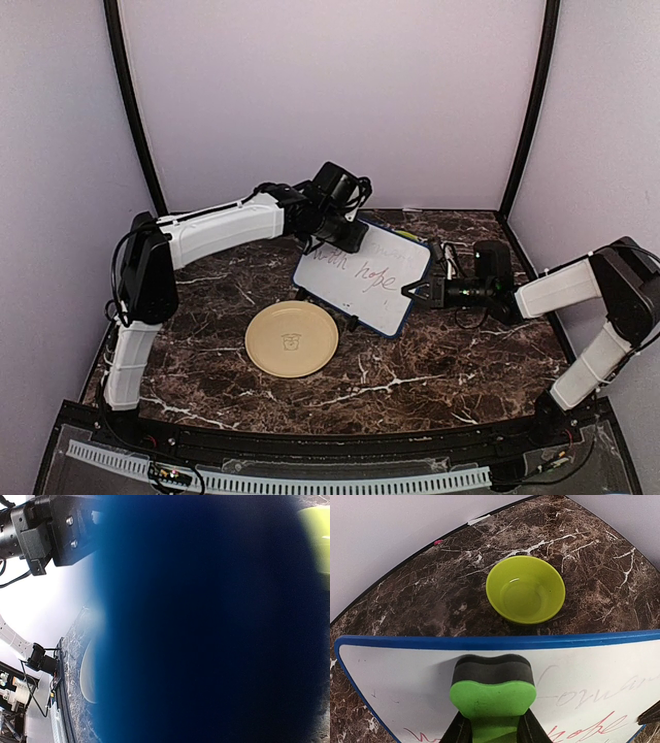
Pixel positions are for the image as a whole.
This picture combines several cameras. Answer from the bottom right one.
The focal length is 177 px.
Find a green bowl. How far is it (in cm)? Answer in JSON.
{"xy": [526, 590], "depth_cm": 28.5}
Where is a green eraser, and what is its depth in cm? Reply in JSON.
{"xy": [492, 693], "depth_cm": 7.0}
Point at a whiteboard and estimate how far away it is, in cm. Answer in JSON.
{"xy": [403, 676], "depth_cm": 10.0}
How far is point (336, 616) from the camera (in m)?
0.30
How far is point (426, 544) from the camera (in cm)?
36.5
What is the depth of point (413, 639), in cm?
9.2
